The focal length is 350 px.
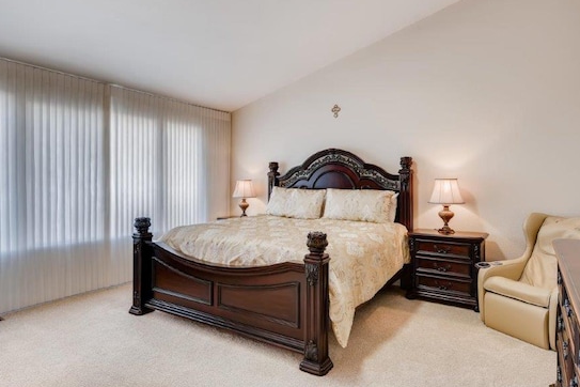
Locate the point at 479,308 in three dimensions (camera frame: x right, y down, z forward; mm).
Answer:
(1786, 1084, 3340)

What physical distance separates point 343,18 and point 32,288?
416 cm

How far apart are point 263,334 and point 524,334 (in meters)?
1.98

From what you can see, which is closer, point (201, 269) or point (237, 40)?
point (201, 269)

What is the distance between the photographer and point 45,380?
7.17 ft

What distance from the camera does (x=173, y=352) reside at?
254 cm

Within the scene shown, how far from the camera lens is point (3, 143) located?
3.19 metres

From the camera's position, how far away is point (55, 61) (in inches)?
135

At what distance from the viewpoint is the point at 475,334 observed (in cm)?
287

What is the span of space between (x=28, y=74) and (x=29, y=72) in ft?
0.08

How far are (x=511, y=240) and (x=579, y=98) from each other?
148 cm

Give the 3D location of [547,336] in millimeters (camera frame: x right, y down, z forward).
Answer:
(1873, 1037, 2573)

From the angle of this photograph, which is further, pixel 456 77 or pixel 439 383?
pixel 456 77

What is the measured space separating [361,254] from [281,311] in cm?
75

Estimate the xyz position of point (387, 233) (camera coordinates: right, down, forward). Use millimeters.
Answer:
(948, 389, 3439)

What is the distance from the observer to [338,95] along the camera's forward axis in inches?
185

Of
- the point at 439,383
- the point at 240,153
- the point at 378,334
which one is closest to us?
the point at 439,383

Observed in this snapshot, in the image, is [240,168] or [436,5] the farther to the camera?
[240,168]

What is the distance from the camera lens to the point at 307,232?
10.7 feet

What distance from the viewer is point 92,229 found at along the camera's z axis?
3934mm

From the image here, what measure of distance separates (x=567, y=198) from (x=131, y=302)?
14.5ft

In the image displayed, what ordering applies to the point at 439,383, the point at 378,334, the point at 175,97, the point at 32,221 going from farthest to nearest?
the point at 175,97, the point at 32,221, the point at 378,334, the point at 439,383

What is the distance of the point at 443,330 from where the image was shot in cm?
294
